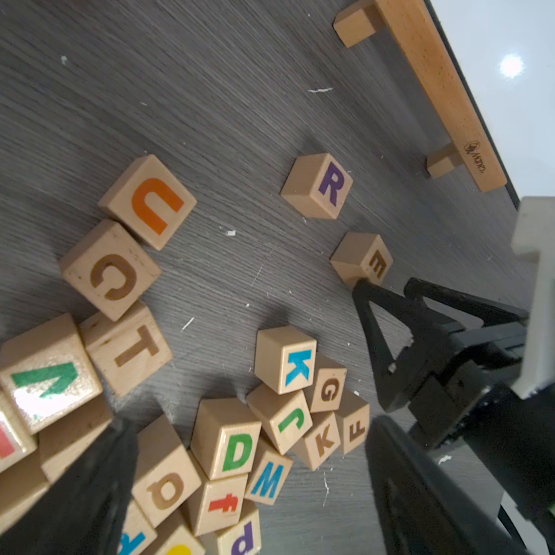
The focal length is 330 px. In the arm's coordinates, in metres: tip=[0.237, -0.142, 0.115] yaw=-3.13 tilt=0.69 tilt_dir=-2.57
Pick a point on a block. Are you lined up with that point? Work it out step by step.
Block: pixel (108, 267)
Where the gripper would land, going straight down: (157, 351)
Offset right in the picture ≈ -0.020 m
Offset up in the picture ≈ 0.039 m
Picture right, in the arm's axes = (cos(yaw), sin(yaw)) = (cos(-3.13), sin(-3.13)) = (-1.000, -0.012)
Picture up, in the arm's axes = (-sin(yaw), cos(yaw)) = (0.012, -1.000)
Move = offset right · picture right + offset up · picture up = -0.020 · (-1.000, -0.012) + 0.039 · (0.012, -1.000) = (0.020, -0.039) m
Target = tip + move = (0.237, -0.142) + (0.020, -0.039) = (0.257, -0.181) m
Length of the move = √(0.020² + (-0.039)²) = 0.044 m
Lined up (within 0.02 m)? 0.044 ≥ 0.02, so no
